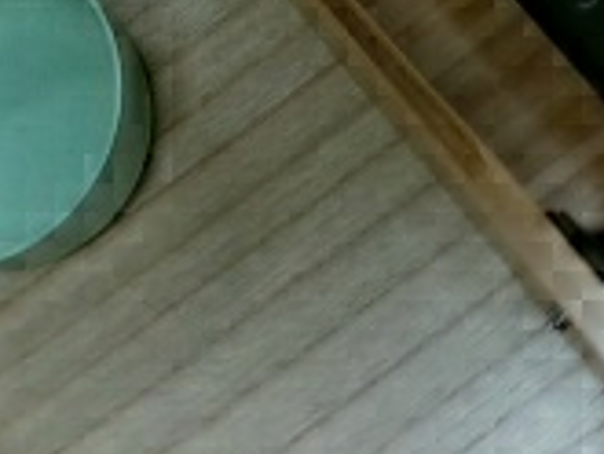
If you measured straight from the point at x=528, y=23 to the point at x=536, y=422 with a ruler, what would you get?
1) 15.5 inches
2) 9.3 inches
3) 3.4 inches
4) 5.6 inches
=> 4
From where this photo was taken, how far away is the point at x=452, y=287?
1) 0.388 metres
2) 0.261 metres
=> 1
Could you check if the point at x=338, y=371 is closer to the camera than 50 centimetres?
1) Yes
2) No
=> 1
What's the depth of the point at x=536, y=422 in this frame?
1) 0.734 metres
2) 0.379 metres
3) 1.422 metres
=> 2
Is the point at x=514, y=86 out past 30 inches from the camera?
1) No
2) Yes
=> 1
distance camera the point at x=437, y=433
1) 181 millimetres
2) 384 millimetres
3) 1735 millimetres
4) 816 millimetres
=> 2
